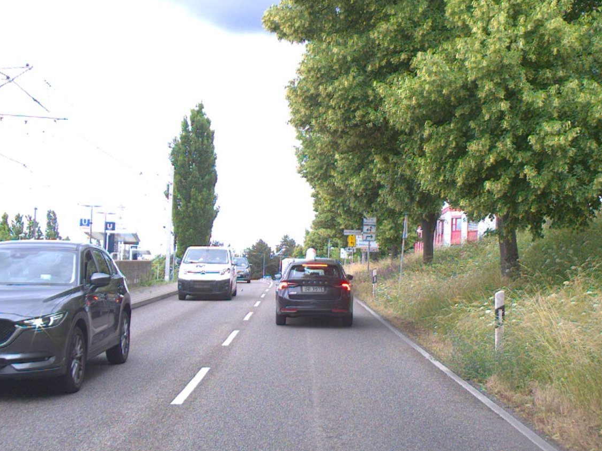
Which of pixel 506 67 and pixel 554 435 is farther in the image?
pixel 506 67

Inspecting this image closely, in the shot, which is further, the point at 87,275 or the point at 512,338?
the point at 87,275

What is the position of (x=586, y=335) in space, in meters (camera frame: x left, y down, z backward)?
(-3.13, 1.14, -9.36)

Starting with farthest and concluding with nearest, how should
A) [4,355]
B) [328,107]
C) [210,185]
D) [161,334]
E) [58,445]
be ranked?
[210,185]
[328,107]
[161,334]
[4,355]
[58,445]

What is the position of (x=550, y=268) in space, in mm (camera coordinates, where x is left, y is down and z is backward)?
(-5287, 861, -18121)

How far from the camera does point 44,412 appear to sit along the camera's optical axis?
855 cm

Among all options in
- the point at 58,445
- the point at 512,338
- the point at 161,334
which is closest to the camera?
the point at 58,445

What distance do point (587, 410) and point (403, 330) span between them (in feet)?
32.6

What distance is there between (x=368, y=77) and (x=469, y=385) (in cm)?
932

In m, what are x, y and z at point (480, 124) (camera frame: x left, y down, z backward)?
(-3.22, -1.73, -15.47)

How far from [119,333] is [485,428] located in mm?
5876

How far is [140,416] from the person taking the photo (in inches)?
330

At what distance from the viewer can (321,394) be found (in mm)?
9732

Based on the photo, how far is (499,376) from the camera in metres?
10.8

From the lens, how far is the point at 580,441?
7.09 m

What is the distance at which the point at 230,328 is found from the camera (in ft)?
61.2

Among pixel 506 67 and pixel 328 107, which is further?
pixel 328 107

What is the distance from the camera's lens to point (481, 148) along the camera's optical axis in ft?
49.6

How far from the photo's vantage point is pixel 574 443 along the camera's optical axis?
7069mm

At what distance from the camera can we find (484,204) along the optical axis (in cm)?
1541

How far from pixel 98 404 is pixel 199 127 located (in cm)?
5562

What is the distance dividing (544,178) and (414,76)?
4167 mm

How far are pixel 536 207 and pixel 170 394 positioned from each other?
8.07 metres
